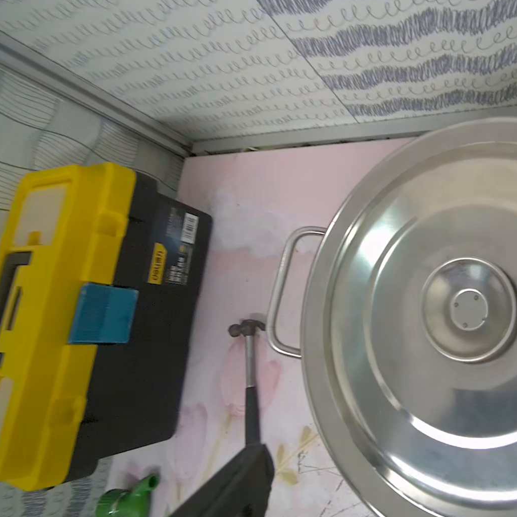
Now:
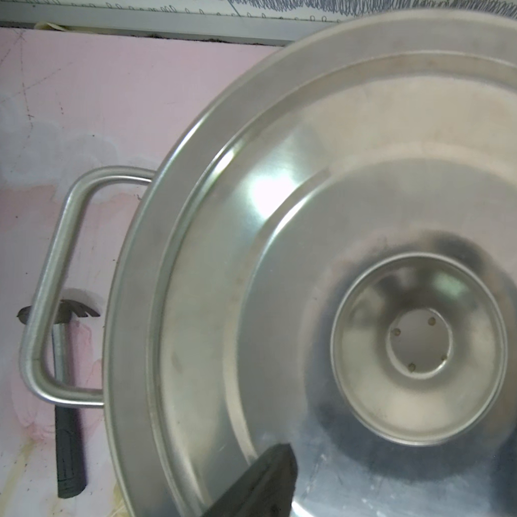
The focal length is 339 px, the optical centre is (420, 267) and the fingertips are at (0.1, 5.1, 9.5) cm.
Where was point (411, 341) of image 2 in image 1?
[464, 309]
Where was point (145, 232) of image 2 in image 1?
[322, 260]
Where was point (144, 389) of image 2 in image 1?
[319, 348]
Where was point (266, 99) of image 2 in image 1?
[383, 182]
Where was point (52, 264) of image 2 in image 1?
[279, 282]
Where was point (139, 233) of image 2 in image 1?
[318, 261]
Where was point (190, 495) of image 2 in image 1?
[345, 405]
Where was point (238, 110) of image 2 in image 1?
[368, 189]
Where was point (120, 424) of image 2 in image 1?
[308, 366]
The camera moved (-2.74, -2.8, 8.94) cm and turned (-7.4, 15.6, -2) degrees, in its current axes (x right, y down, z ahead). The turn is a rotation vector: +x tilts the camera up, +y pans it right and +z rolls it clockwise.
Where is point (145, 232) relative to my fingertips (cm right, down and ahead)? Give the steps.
Match in image 1: (322, 260)
Lens distortion: small
With the camera's turn undone = (322, 260) rotated by (7.4, -15.6, 2) degrees = (209, 206)
Disparity in x = 209 - 145 = 64 px
Pixels from centre = 209 - 420 = -211 px
Depth = (focal length * move right - pixels from centre * move ahead) / disparity = (339 * (-2.74) - (-211) * 8.94) / 64 = (-928.86 - (-1886.34)) / 64 = 957.48 / 64 = 15.0 cm
Right of the camera: about -12.2 cm
Down from the camera: about -1.4 cm
Offset = (right, down, depth) - fingertips = (-12.2, -1.4, 15.0) - (0.1, 5.1, 9.5) = (-12.3, -6.5, 5.5) cm
Between the fingers? no
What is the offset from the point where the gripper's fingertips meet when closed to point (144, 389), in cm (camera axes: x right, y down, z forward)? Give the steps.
Match in image 1: (319, 348)
Lens distortion: small
With the camera's turn undone = (319, 348) rotated by (7.4, -15.6, 2) degrees = (208, 304)
Disparity in y = 304 - 389 = -85 px
Pixels from centre = 304 - 267 = 37 px
Depth = (focal length * move down - pixels from centre * move ahead) / disparity = (339 * (-2.8) - 37 * 8.94) / (-85) = (-949.2 - 330.78) / (-85) = -1279.98 / (-85) = 15.1 cm
Right of the camera: about -12.3 cm
Down from the camera: about 5.1 cm
Offset = (right, down, depth) - fingertips = (-12.3, 5.1, 15.1) - (0.1, 5.1, 9.5) = (-12.4, 0.0, 5.6) cm
Between the fingers? no
